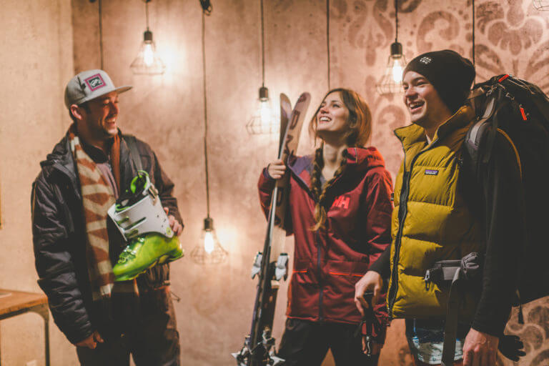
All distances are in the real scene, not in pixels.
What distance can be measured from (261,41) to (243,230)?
1331mm

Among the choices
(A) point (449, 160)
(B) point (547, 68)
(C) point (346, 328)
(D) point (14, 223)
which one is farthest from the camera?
(D) point (14, 223)

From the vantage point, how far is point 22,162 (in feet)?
8.34

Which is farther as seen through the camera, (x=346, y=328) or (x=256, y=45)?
(x=256, y=45)

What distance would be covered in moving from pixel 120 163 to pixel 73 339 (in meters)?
0.80

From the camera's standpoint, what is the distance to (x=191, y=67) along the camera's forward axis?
2.77 m

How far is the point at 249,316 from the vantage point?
8.95ft

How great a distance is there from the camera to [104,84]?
71.0 inches

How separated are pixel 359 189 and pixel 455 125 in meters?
0.60

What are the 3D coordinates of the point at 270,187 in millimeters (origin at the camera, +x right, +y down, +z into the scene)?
(-20, 23, 1922)

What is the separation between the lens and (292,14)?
8.47ft

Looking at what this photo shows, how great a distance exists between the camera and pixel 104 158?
181 cm

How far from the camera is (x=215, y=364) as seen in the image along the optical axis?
2789mm

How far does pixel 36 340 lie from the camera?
258 cm

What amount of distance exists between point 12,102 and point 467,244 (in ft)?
8.99

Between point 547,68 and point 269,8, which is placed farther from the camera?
point 269,8

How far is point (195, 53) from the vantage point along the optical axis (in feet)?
9.05

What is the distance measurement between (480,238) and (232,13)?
226 cm

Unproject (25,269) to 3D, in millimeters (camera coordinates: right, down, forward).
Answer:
(-1672, 578, 2553)

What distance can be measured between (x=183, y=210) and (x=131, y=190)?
107 cm

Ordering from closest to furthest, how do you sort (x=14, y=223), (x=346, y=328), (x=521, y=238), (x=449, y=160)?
1. (x=521, y=238)
2. (x=449, y=160)
3. (x=346, y=328)
4. (x=14, y=223)

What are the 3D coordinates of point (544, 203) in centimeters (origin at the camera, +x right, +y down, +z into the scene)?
(74, 6, 105)

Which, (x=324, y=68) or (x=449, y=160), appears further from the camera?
(x=324, y=68)
